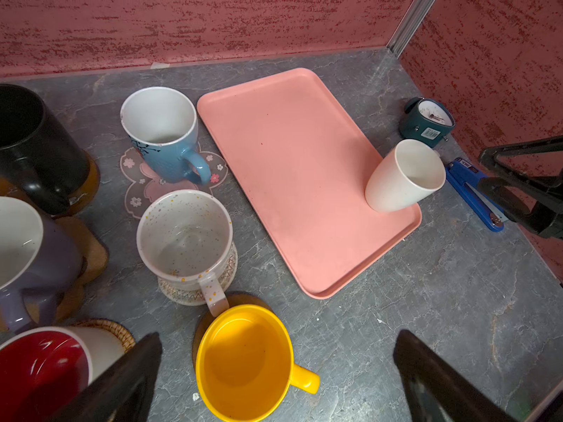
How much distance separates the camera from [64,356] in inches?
9.45

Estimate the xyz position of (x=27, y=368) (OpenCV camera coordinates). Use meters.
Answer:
(-0.226, 0.131, 0.209)

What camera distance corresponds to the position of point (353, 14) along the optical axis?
551 millimetres

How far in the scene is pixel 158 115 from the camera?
1.013ft

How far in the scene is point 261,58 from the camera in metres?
0.53

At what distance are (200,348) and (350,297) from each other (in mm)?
233

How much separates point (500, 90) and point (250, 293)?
646mm

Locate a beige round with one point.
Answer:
[231, 270]

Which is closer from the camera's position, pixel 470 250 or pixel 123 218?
pixel 123 218

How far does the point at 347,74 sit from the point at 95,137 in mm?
520

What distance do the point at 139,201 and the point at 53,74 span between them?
0.27 metres

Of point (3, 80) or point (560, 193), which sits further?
point (3, 80)

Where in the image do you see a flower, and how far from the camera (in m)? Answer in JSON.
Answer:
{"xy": [141, 184], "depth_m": 0.344}

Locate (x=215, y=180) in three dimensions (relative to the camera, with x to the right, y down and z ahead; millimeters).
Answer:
(-104, -45, 374)

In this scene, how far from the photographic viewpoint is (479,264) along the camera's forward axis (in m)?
0.43

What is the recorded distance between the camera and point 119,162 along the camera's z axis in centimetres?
35.3

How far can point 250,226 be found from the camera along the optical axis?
0.36m

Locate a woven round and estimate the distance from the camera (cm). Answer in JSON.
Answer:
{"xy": [112, 328], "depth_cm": 27.1}

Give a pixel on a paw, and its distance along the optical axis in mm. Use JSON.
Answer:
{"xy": [94, 252], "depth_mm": 294}

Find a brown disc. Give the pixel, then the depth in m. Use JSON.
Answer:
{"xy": [90, 183], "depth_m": 0.322}

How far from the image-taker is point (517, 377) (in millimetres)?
363

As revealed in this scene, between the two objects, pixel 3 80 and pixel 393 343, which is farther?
pixel 3 80

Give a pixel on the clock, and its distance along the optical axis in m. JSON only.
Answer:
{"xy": [429, 120], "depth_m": 0.459}
